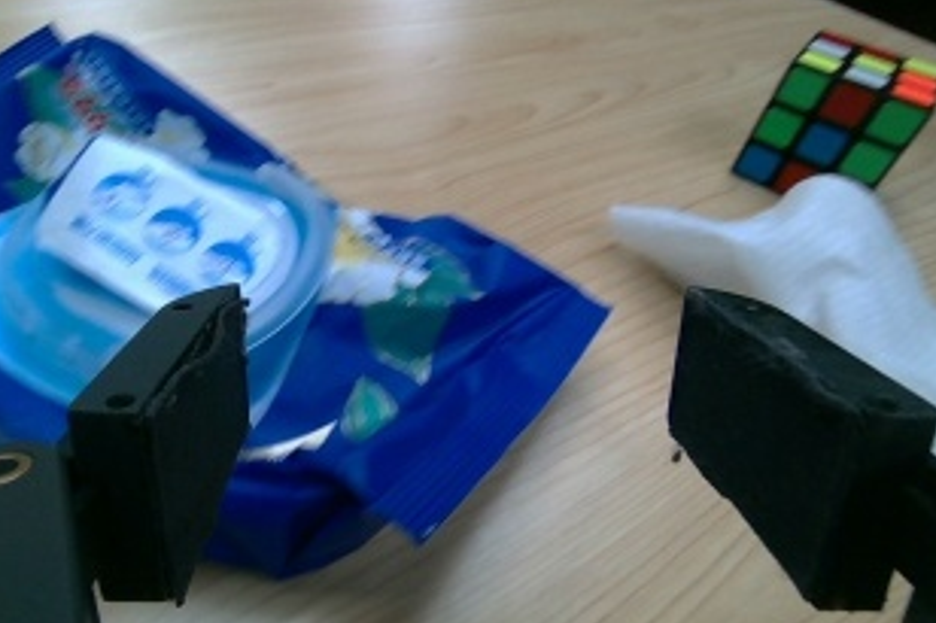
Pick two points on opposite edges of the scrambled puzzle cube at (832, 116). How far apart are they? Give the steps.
Actual size ≈ 5.7 cm
Opposite edges: (778, 86), (897, 152)
Apparent size = √((897 − 778)² + (152 − 86)²) = 136 px
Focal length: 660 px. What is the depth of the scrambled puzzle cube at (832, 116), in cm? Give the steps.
Distance from the camera = focal length × actual size / apparent size = 660 × 5.7 / 136 = 27.7 cm
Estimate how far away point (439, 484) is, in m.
0.142
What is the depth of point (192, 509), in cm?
7.8
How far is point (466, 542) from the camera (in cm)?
16.4
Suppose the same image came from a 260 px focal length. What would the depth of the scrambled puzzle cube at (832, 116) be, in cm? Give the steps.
Distance from the camera = focal length × actual size / apparent size = 260 × 5.7 / 136 = 10.9 cm
